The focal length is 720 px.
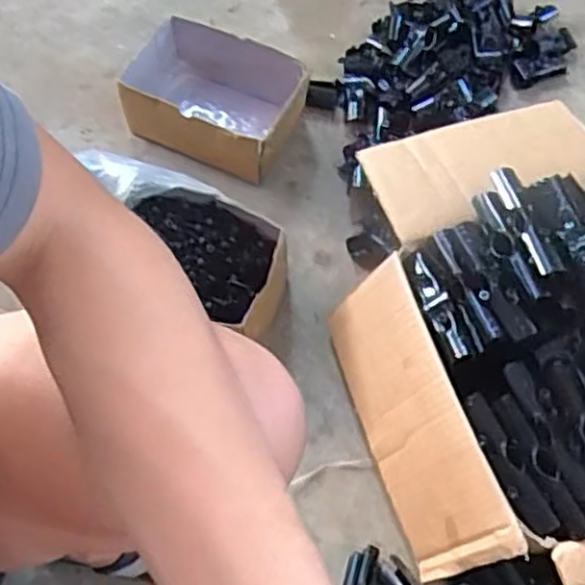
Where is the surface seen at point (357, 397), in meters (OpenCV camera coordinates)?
(0.070, 0.113, 0.778)

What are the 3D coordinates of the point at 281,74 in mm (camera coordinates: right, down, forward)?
(-14, -284, 921)

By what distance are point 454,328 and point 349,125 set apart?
1.269 feet

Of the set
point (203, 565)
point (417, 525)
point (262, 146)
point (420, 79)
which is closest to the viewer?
point (203, 565)

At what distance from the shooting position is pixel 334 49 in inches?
40.71

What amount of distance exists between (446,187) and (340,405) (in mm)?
265

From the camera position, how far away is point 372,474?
0.763 meters

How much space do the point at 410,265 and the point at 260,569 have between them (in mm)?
530

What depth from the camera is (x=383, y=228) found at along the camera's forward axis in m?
0.878

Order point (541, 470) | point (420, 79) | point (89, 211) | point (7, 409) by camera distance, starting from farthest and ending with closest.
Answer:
point (420, 79) → point (541, 470) → point (7, 409) → point (89, 211)

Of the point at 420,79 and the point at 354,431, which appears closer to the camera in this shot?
the point at 354,431

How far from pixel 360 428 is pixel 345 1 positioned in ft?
2.234

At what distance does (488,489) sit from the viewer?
0.651 metres

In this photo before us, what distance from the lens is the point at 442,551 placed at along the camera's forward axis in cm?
69.4

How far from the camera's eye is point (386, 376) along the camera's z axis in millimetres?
751

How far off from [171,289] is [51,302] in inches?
2.07

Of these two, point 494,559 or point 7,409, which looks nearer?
point 7,409

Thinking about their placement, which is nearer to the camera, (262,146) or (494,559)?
(494,559)

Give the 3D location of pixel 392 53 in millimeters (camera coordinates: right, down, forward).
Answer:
(141, -339, 1005)

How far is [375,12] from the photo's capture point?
1.065m

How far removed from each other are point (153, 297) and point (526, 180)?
0.527 meters

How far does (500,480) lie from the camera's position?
2.133 ft

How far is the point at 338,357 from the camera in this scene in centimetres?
80.5
